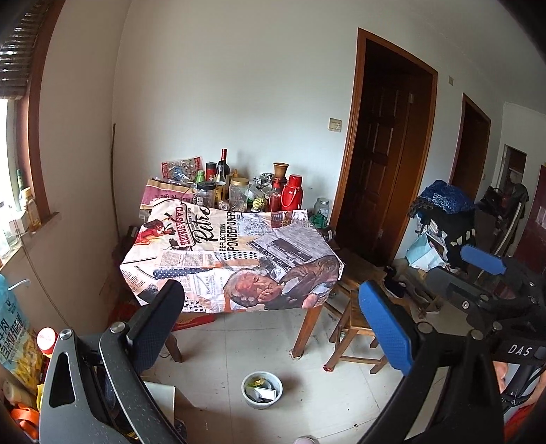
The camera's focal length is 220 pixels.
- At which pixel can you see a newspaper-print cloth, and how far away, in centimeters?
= (229, 255), 72.8cm
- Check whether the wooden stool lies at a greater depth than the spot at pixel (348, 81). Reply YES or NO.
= NO
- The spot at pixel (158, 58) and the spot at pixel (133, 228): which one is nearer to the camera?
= spot at pixel (158, 58)
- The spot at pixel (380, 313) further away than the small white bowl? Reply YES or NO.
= NO
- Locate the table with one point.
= (306, 332)
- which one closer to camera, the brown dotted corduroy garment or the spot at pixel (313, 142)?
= not in the image
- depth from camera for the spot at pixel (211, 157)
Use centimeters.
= 121.9
